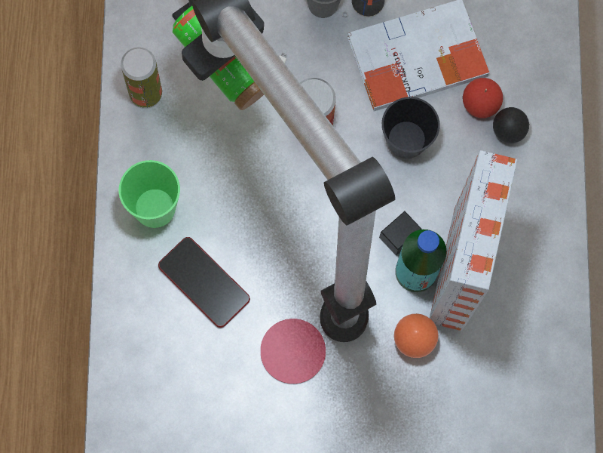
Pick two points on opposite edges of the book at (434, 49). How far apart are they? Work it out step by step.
Physical span: about 19.6 cm
Edge pixels: (360, 72), (476, 37)
Apparent span = sqrt((476 - 360)^2 + (72 - 37)^2) = 121 px
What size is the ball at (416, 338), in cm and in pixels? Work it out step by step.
Physical span: about 6.5 cm
Edge pixels: (416, 313), (416, 357)
Apparent span = 357 - 313 = 44 px
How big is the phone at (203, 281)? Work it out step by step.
Physical span: about 14.2 cm
Edge pixels: (172, 250), (236, 314)
Apparent span = sqrt((236 - 172)^2 + (314 - 250)^2) = 91 px
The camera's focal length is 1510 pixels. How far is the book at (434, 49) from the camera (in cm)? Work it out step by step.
Distance from the camera = focal length * physical span / apparent span = 1510 * 19.6 / 121 = 244.6 cm
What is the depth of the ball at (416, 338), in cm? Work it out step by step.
Distance from the camera = focal length * physical span / apparent span = 1510 * 6.5 / 44 = 223.1 cm
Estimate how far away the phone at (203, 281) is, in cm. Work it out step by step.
Distance from the camera = focal length * physical span / apparent span = 1510 * 14.2 / 91 = 235.6 cm
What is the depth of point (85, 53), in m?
3.273
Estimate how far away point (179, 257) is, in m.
2.318
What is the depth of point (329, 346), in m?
2.295
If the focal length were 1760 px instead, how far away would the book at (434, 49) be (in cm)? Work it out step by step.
Distance from the camera = focal length * physical span / apparent span = 1760 * 19.6 / 121 = 285.1 cm
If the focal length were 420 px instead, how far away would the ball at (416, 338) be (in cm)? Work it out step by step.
Distance from the camera = focal length * physical span / apparent span = 420 * 6.5 / 44 = 62.0 cm
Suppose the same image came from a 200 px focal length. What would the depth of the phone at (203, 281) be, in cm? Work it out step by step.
Distance from the camera = focal length * physical span / apparent span = 200 * 14.2 / 91 = 31.2 cm
